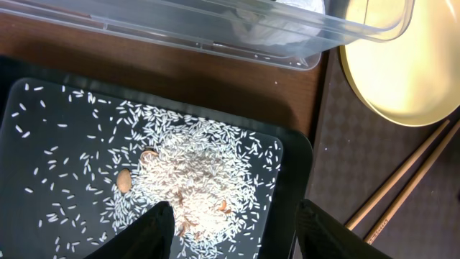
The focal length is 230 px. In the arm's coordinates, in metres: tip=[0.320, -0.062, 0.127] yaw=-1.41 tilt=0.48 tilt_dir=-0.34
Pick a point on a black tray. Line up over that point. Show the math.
Black tray: at (15, 69)
Spot straight below the gripper: (197, 160)
Error right in the image ≈ -0.139 m
Error up in the image ≈ 0.075 m
Image right, in the arm's axes = (cos(yaw), sin(yaw)) = (cos(-1.41), sin(-1.41)) = (0.160, -0.987)
Image up, in the arm's axes = (-sin(yaw), cos(yaw)) = (0.987, 0.160)
Move = error right × image right + error up × image up = -0.139 × (0.160, -0.987) + 0.075 × (0.987, 0.160) = (0.052, 0.149) m
Goal = tip + move = (0.320, -0.062) + (0.052, 0.149) = (0.372, 0.087) m
Distance to move = √(0.052² + 0.149²) = 0.158 m
Lined up to begin with (within 0.02 m)? 0.158 ≥ 0.02, so no
